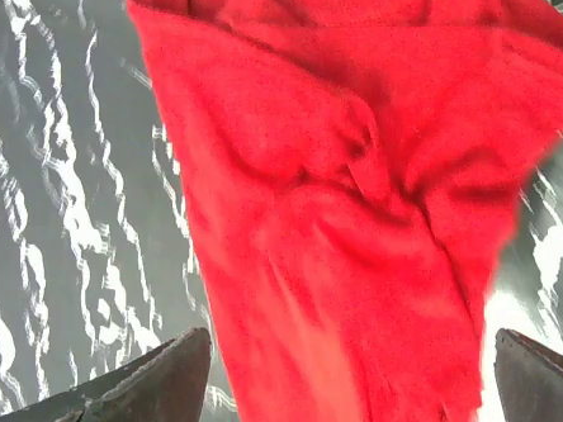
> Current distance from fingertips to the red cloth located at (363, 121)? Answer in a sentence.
The fingertips are 16.7 centimetres from the red cloth.
